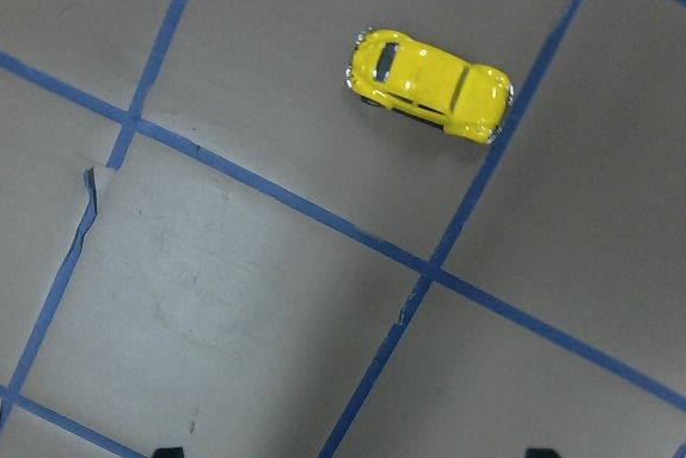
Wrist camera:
How wide is the car, so I know how far to open the claw? Use cm. Digits only. 4.5
Measure the car for me, longest side. Use cm. Digits only. 10.6
